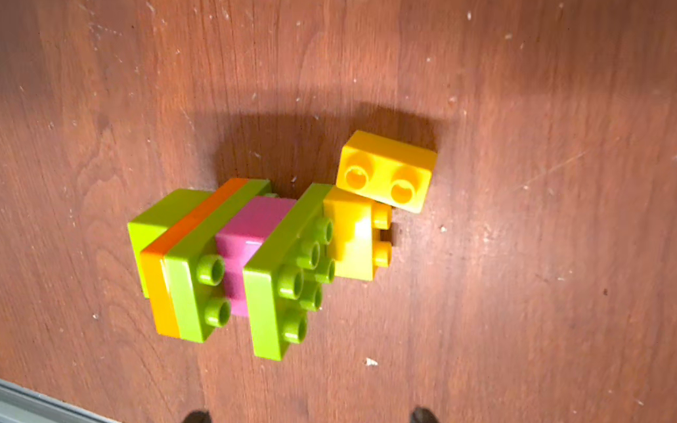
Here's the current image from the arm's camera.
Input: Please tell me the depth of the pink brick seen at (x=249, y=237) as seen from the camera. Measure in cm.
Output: 15.3 centimetres.
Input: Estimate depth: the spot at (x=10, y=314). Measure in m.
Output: Its depth is about 0.301 metres.
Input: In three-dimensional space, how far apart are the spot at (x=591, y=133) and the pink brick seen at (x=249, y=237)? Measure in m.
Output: Roughly 0.119 metres in a straight line.
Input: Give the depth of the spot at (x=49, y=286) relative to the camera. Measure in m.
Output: 0.274 metres.
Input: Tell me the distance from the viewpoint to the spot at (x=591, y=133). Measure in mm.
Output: Somewhere near 149 millimetres.
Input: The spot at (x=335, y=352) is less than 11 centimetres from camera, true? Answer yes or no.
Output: No
